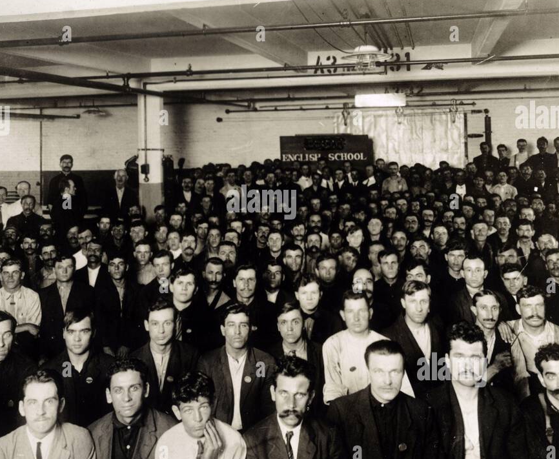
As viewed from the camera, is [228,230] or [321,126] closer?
[228,230]

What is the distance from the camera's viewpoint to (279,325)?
362 cm

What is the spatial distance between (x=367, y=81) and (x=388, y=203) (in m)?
1.96

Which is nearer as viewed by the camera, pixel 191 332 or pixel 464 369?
pixel 464 369

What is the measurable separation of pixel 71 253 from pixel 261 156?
6.88 m

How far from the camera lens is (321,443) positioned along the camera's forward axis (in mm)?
2982

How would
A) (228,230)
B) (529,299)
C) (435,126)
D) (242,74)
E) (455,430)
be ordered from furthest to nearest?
(435,126), (242,74), (228,230), (529,299), (455,430)

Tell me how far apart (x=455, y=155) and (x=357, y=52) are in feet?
21.7

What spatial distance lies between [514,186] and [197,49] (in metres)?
4.65

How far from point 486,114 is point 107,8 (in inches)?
345

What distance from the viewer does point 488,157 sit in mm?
9689

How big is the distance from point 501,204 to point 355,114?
5250 mm

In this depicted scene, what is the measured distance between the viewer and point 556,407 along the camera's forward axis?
301cm

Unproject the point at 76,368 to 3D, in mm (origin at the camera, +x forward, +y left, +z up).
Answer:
(3468, 1182, -807)

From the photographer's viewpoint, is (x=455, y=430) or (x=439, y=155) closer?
(x=455, y=430)

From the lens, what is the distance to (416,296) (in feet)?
12.1

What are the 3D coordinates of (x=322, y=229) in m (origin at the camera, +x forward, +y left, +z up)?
(6.23, -0.44, 0.00)

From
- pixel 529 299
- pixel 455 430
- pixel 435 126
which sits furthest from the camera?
pixel 435 126

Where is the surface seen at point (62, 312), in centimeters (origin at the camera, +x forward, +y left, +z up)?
(437, 159, -61)

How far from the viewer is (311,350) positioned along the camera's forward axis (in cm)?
363

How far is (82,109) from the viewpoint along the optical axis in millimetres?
11843

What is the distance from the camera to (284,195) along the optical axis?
7613 millimetres

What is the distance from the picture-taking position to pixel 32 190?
11.9 m
